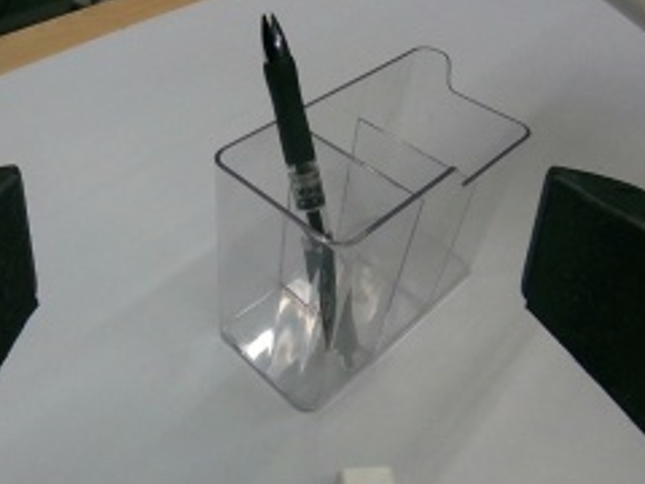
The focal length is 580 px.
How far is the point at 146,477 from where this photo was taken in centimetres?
21.8

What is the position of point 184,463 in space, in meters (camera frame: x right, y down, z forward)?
(-0.054, 0.086, 0.224)

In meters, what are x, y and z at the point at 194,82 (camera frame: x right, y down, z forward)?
(-0.094, -0.118, 0.416)

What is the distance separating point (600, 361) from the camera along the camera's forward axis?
0.283 ft

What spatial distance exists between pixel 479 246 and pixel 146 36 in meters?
0.32

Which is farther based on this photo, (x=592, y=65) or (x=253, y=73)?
(x=592, y=65)

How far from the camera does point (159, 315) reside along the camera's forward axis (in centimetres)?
27.0

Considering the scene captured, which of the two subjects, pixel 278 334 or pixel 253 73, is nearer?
pixel 278 334

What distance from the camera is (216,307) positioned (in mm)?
278

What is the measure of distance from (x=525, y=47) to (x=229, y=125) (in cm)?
26.5

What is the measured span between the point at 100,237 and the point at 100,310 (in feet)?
0.16

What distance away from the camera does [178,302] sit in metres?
0.28

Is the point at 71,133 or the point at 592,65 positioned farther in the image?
the point at 592,65

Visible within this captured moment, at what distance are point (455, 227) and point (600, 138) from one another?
0.738 ft

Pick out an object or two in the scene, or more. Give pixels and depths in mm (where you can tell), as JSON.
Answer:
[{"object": "black pen", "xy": [294, 154], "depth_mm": 184}, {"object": "clear holder", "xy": [369, 232]}]

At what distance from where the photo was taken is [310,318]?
204mm

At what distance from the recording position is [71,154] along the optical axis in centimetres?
34.5

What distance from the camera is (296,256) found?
0.19 metres
